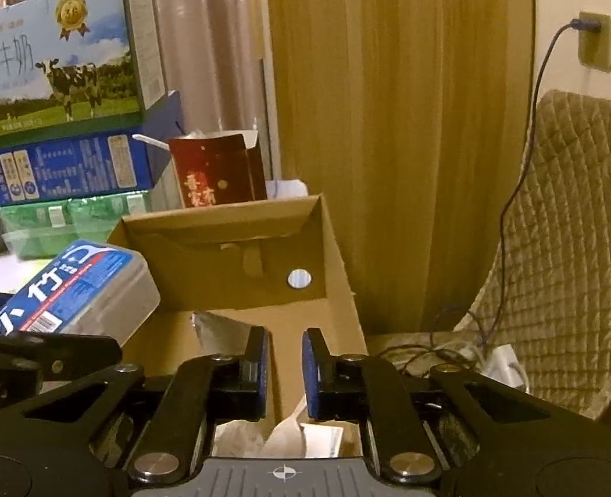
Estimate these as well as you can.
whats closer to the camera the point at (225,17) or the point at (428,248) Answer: the point at (428,248)
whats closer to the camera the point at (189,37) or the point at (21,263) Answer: the point at (21,263)
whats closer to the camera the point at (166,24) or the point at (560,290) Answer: the point at (560,290)
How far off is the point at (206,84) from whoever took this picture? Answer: around 146 cm
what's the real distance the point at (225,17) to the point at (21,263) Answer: around 115 cm
